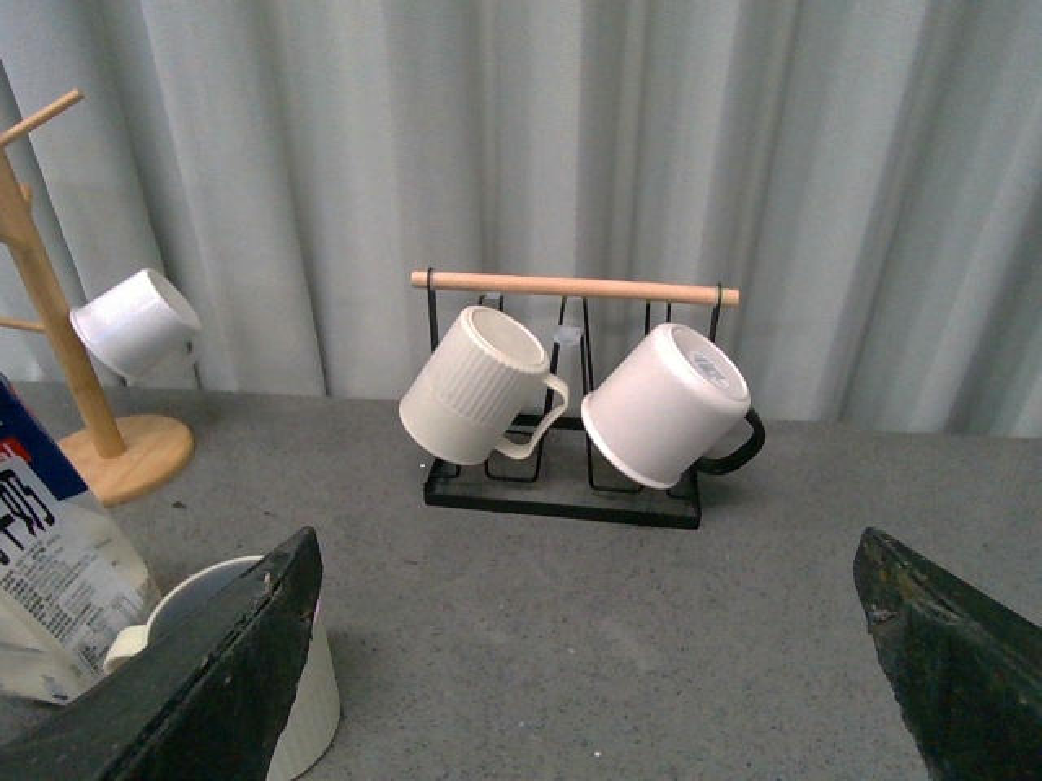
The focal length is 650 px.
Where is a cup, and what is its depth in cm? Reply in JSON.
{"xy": [490, 362], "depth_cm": 44.4}
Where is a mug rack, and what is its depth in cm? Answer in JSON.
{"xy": [565, 480], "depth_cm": 56.4}
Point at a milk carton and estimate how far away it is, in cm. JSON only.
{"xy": [77, 584], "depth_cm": 33.3}
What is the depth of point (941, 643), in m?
0.080
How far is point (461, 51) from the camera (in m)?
0.528
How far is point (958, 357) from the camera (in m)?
0.609
